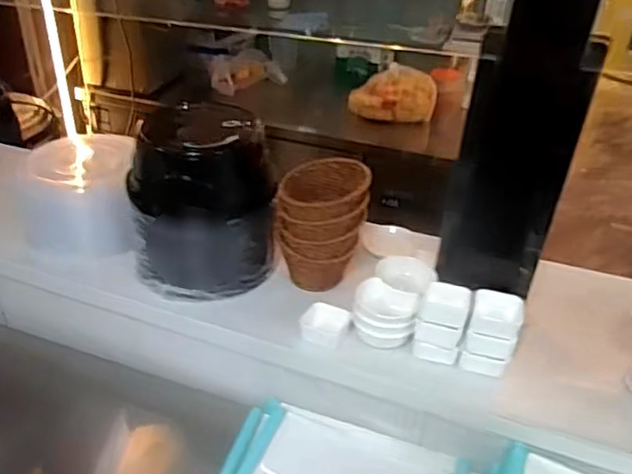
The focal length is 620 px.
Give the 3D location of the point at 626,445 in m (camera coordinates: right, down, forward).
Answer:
(0.423, 0.291, 0.891)

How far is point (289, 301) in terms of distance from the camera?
1.005 m

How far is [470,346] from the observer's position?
83.2 centimetres

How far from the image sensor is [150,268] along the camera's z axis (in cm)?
98.2

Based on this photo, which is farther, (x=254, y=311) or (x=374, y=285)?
(x=254, y=311)

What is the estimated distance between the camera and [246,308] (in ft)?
3.267

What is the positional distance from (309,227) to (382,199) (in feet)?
5.742

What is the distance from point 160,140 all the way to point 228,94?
1733 mm

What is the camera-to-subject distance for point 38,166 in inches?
40.46

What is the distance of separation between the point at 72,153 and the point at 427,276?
635mm

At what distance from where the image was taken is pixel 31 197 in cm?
103.6

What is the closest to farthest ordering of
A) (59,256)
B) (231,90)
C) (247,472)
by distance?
(247,472), (59,256), (231,90)

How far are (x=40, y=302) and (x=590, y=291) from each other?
3.107 ft

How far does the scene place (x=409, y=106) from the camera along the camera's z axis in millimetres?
2611

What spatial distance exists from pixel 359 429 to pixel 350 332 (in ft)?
0.952

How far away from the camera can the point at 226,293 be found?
3.214 ft

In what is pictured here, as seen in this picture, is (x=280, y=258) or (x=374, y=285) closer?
(x=374, y=285)

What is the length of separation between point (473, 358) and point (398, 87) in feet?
6.262

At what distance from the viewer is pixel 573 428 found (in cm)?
92.0

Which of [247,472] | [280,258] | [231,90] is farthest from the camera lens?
[231,90]

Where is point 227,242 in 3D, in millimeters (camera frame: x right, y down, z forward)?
(-141, 10, 956)

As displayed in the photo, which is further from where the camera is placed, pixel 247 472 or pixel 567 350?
pixel 567 350

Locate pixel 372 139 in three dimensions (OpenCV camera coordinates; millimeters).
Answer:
(229, -413, 2753)
